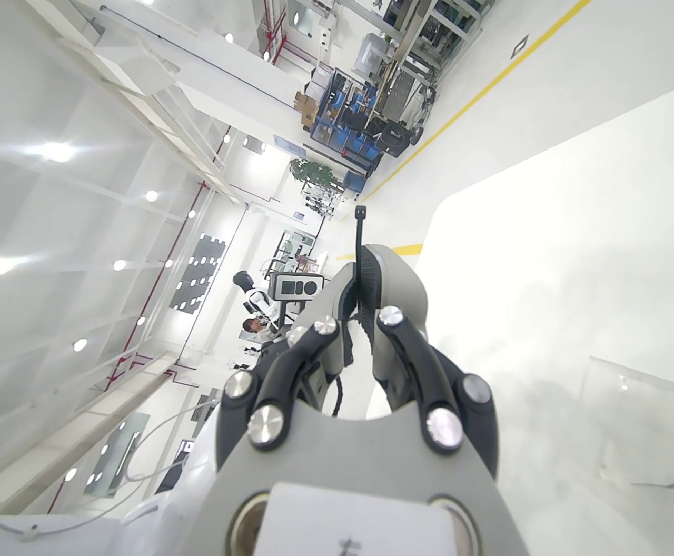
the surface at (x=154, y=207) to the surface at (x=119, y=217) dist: 0.76 m
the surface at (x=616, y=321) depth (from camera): 0.22 m
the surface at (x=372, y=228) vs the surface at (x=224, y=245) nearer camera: the surface at (x=372, y=228)
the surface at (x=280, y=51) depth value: 5.44 m
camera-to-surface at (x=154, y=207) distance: 5.23 m
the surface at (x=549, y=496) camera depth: 0.21 m
